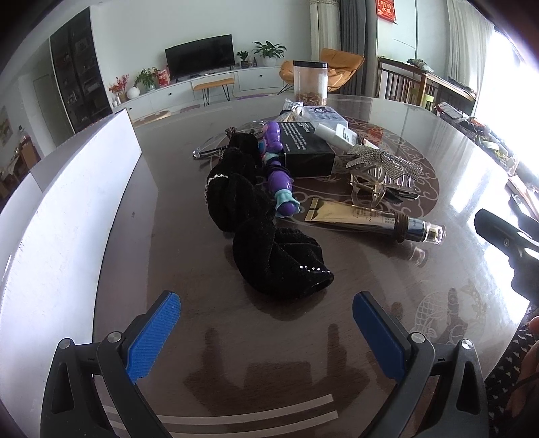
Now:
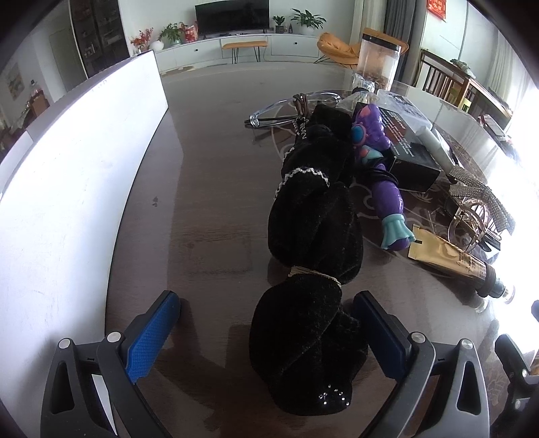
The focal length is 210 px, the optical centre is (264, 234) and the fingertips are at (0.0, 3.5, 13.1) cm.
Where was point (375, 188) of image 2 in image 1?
[269, 178]
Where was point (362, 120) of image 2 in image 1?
[264, 135]
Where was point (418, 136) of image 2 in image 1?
[315, 133]
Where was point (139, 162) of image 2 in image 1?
[122, 194]
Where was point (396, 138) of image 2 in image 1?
[294, 141]
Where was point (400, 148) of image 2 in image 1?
[294, 146]
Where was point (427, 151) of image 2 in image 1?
[326, 142]
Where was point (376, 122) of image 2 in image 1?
[273, 133]
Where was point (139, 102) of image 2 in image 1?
[120, 151]
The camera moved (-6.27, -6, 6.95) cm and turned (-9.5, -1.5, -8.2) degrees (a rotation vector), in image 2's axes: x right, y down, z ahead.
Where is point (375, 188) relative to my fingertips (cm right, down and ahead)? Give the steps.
Match in image 1: (269, 178)
Lens distortion: too large to triangulate
Depth by eye ≈ 13.6 cm
Right of the camera ≈ 8.1 cm
Down from the camera ≈ -3.3 cm
From the fingertips = (right, down, depth) − fingertips = (8.1, -3.3, 13.6) − (0.0, 3.5, 13.1) = (8.1, -6.8, 0.5) cm
If I closed now, would that point be between the fingertips? no
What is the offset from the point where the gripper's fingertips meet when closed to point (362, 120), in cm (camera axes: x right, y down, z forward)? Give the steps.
Match in image 1: (264, 135)
Lens distortion: too large to triangulate
Depth by eye ≈ 14.6 cm
Right of the camera ≈ 8.4 cm
Down from the camera ≈ -9.8 cm
From the fingertips = (right, down, depth) − fingertips = (8.4, -9.8, 14.6) − (0.0, 3.5, 13.1) = (8.4, -13.3, 1.5) cm
If I closed now, would that point be between the fingertips? no
